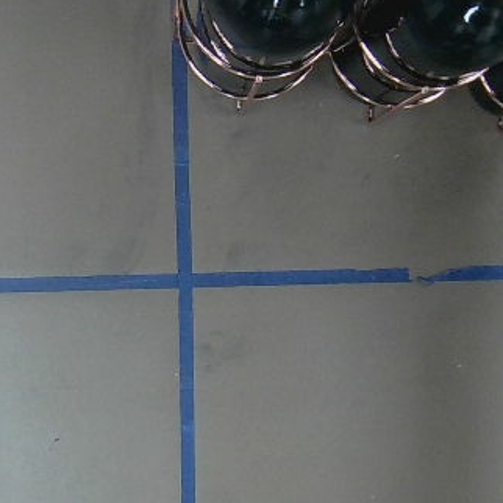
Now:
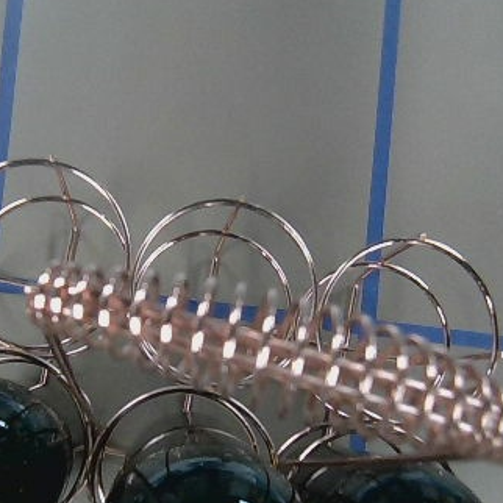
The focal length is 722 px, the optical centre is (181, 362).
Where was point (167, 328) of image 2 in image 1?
moved
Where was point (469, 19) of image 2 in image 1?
out of view
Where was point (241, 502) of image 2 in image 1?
out of view
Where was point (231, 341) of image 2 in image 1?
moved
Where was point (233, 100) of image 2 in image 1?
out of view
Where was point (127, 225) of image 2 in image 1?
out of view
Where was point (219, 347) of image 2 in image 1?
moved
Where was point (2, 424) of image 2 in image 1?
out of view
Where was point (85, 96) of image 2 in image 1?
out of view
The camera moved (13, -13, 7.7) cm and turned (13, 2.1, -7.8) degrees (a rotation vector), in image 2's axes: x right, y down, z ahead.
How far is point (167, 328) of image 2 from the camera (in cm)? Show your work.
Same point in image 1: it moved, so can't triangulate
Depth by eye ≈ 11.7 cm
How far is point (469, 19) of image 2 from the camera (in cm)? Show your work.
Same point in image 1: out of view, so can't triangulate
Depth by eye ≈ 45.8 cm
